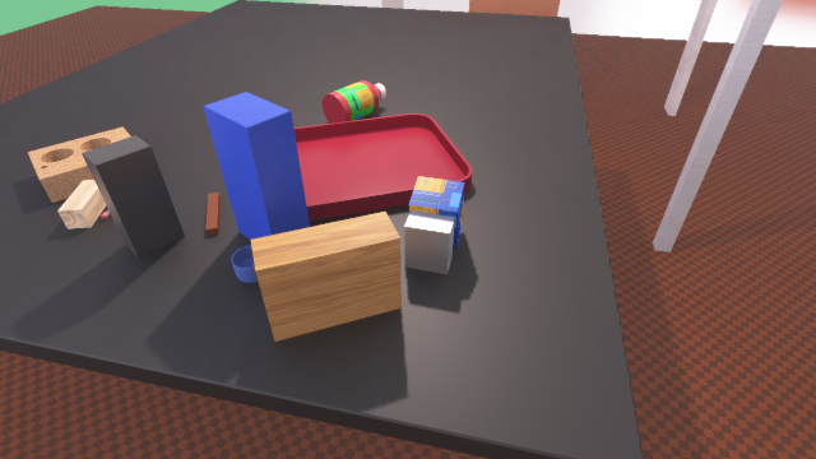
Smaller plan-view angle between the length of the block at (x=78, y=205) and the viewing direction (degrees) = 6
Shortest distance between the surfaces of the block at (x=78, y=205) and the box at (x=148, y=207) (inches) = 2.9
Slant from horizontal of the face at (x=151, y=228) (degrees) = 90
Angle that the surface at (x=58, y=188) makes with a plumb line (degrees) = 0
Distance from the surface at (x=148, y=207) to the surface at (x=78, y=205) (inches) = 5.4
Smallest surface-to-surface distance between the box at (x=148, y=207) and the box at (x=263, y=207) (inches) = 2.7
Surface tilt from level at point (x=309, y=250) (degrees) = 0
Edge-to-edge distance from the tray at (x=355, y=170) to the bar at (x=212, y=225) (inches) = 3.3
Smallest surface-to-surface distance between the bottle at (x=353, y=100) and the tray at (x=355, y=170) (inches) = 0.4
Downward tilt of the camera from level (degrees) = 38
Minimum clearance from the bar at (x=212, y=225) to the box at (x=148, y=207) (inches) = 1.1
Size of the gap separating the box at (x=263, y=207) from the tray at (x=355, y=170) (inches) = 0.3
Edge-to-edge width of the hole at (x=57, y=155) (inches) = 1.7
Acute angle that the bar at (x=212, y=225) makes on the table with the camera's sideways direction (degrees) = 73
